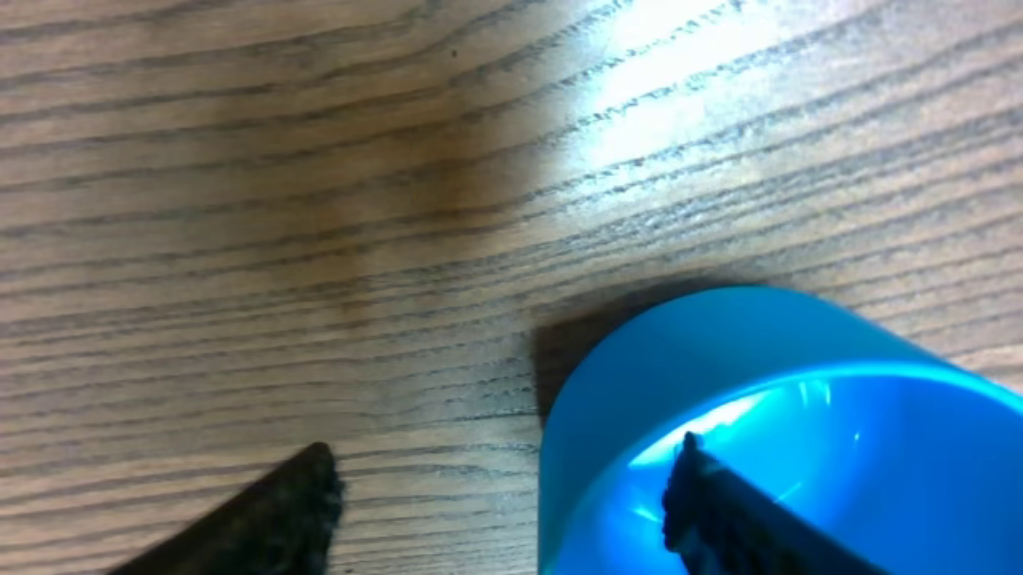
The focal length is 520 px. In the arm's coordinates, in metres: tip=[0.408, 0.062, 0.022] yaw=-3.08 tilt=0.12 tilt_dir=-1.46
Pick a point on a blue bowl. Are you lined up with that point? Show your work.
Blue bowl: at (868, 432)
Where the gripper would land: (510, 388)
Gap right in the picture ≈ 0.084 m
Gap up in the picture ≈ -0.006 m
Picture right, in the arm's axes = (cos(yaw), sin(yaw)) = (cos(-3.08), sin(-3.08)) = (-0.998, -0.062)
Picture up, in the arm's axes = (-sin(yaw), cos(yaw)) = (0.062, -0.998)
Move = gap right × picture right + gap up × picture up = 0.084 × (-0.998, -0.062) + (-0.006) × (0.062, -0.998) = (-0.084, 0.001) m
Goal = tip + move = (0.408, 0.062) + (-0.084, 0.001) = (0.324, 0.063) m
Distance to move = √((-0.084)² + 0.001²) = 0.084 m
Lined up (within 0.02 m)? 0.084 ≥ 0.02, so no
